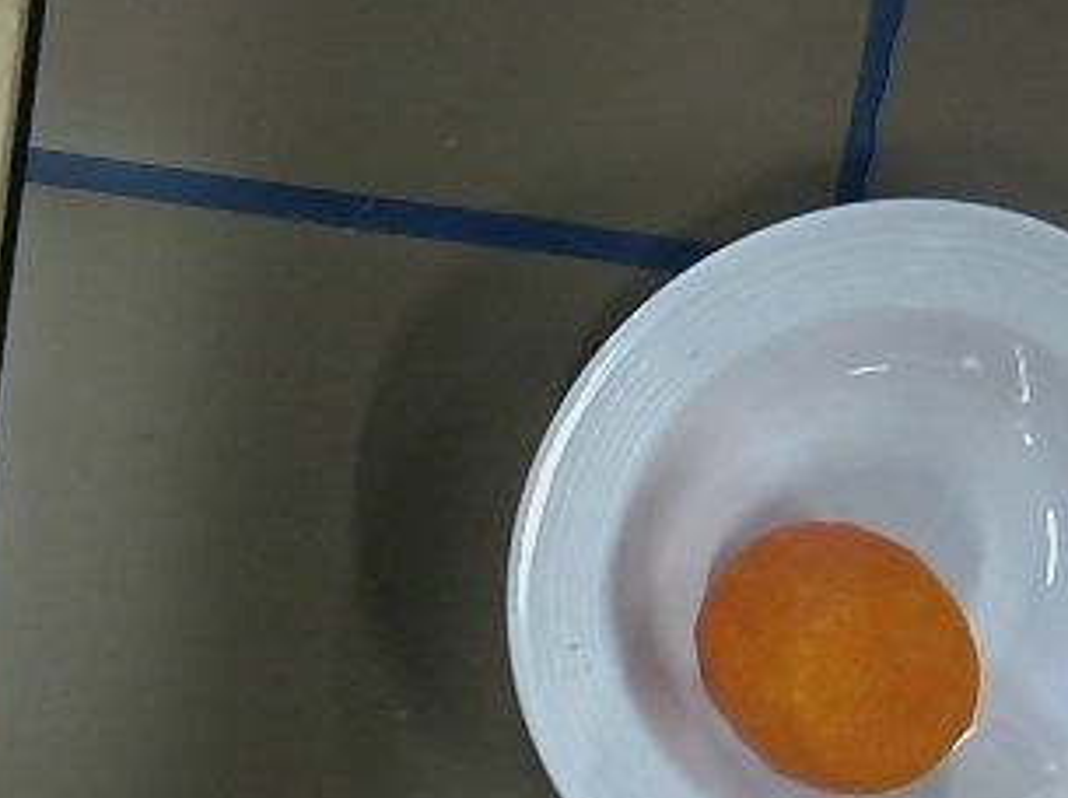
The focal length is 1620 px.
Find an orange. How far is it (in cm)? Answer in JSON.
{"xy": [835, 642], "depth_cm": 42.4}
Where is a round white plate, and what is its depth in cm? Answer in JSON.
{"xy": [954, 379], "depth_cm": 46.9}
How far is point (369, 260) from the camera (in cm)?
46.5
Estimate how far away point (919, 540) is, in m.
0.488
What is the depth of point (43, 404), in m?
0.463
